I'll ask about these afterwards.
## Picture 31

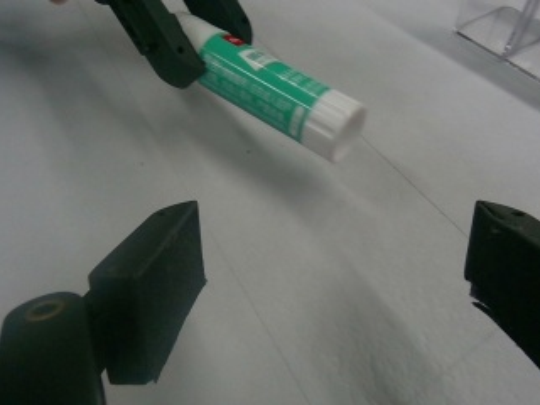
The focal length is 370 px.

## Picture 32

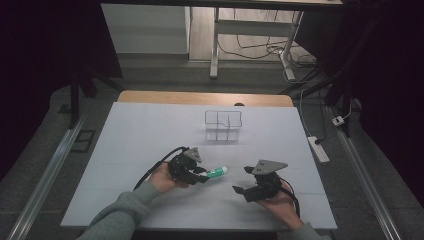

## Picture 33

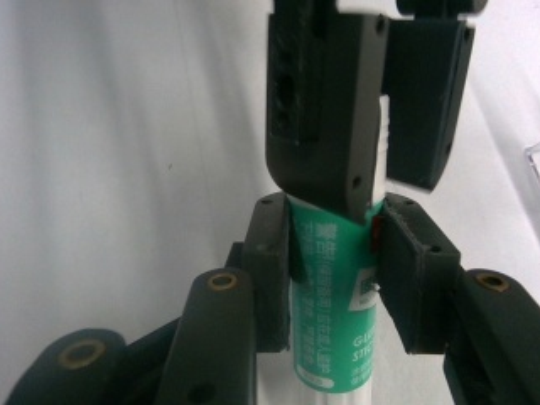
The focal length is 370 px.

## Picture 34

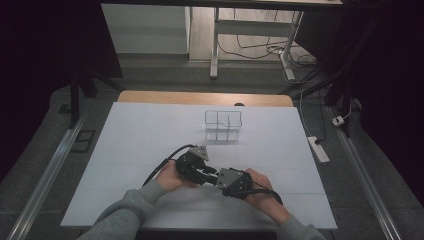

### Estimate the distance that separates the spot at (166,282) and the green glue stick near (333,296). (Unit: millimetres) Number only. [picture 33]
69

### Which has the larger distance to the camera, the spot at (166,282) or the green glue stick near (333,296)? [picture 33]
spot at (166,282)

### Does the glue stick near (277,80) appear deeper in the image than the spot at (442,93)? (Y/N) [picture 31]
N.

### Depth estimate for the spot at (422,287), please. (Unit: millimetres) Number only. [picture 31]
142

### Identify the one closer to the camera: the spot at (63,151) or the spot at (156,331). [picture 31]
spot at (156,331)

